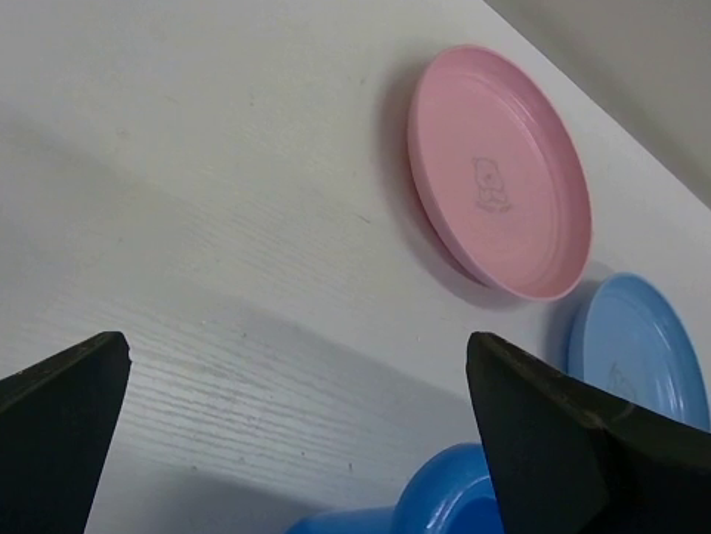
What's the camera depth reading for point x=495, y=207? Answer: 442 mm
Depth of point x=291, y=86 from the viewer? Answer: 355 mm
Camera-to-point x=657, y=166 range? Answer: 661 mm
